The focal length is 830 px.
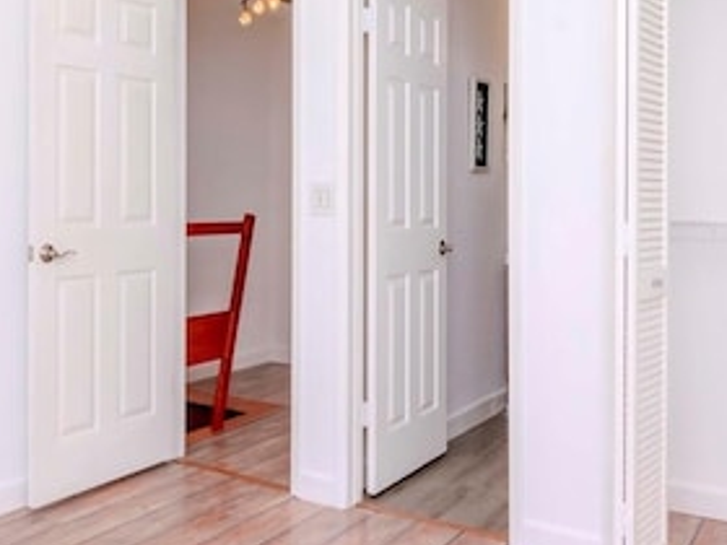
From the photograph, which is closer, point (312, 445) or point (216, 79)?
point (312, 445)

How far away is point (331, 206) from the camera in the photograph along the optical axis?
316 cm

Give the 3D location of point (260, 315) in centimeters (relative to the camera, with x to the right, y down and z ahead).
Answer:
(-71, 27, 581)

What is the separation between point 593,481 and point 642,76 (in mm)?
1266

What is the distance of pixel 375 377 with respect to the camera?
10.8 feet

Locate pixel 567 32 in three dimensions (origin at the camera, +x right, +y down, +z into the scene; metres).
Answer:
(0.66, -0.78, 2.59)

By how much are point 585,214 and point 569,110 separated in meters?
0.34

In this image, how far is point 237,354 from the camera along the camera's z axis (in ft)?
18.5

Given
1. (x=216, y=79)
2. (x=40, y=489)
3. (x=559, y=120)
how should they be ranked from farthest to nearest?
(x=216, y=79), (x=40, y=489), (x=559, y=120)

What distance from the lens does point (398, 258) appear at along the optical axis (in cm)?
339

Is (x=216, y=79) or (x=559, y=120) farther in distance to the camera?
(x=216, y=79)

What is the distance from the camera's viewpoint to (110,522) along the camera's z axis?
307 cm

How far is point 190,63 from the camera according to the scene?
5.14 m

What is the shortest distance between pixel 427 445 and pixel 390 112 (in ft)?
4.75

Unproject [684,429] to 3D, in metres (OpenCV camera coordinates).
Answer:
(1.18, 0.57, 3.13)

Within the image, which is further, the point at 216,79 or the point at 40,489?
the point at 216,79

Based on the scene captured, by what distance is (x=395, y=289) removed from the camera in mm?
3402

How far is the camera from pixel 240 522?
10.1ft

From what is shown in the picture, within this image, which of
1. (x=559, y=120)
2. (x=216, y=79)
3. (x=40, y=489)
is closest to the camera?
(x=559, y=120)

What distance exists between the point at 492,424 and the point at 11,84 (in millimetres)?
2748

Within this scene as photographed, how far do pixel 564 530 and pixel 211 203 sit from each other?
3363 mm

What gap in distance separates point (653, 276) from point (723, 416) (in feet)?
2.89

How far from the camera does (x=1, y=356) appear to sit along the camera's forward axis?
3.10m
